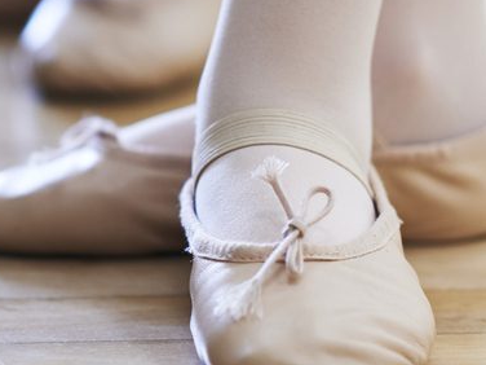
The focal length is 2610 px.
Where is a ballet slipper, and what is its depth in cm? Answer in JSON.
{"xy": [303, 282], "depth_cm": 70.6}
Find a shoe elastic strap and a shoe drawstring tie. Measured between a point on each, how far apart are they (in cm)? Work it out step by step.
Shoe elastic strap: at (277, 135), depth: about 73.9 cm
Shoe drawstring tie: at (282, 250), depth: about 71.0 cm
Offset across the image: about 3.0 cm
Depth offset = 73.9 - 71.0 = 2.9 cm
Total distance = sqrt(offset across the image^2 + depth offset^2) = sqrt(3.0^2 + 2.9^2) = 4.2 cm
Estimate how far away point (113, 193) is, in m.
0.794
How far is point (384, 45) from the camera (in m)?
0.799
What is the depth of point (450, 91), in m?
0.798
